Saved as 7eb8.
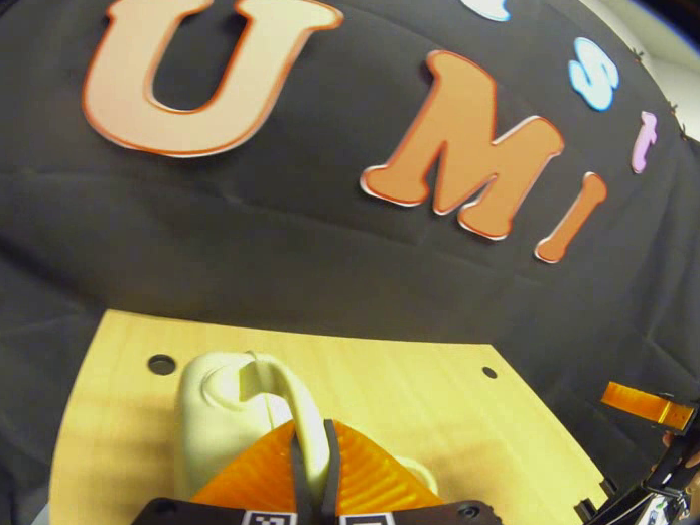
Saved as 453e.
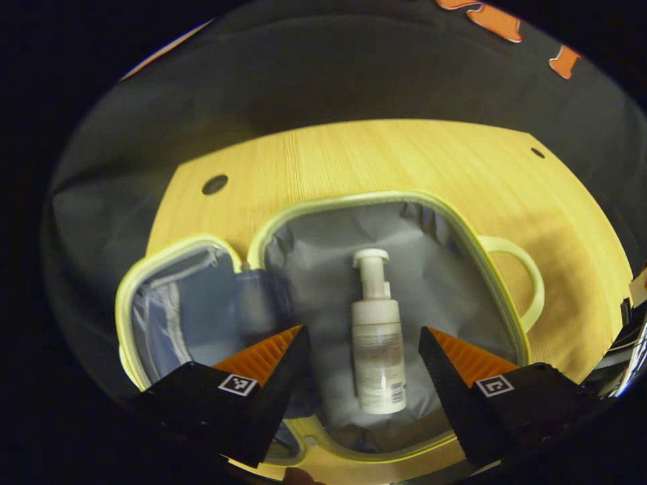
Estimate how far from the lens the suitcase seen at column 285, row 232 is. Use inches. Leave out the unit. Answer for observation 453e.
9.4
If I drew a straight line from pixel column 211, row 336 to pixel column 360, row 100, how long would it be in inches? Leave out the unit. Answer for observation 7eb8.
21.3
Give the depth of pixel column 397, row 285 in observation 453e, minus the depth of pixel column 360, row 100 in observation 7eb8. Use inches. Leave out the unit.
-6.1
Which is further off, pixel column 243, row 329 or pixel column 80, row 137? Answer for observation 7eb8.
pixel column 243, row 329
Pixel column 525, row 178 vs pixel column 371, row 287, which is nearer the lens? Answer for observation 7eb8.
pixel column 525, row 178
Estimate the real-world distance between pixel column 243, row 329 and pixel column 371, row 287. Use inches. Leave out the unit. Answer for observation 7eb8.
11.1
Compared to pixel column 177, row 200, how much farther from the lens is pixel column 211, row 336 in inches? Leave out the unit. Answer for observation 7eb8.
6.2
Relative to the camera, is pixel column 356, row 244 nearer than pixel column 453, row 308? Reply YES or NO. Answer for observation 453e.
NO.
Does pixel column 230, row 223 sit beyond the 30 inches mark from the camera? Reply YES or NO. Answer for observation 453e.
NO.
